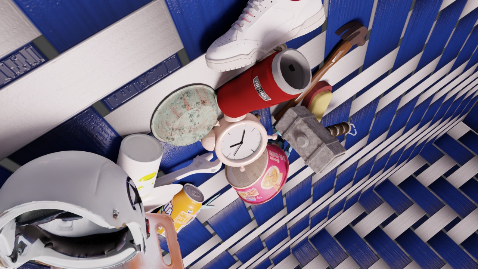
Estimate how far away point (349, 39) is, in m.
0.883
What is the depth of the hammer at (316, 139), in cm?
97.7
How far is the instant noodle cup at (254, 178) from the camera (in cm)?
91.8
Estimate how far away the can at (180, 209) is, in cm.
91.9
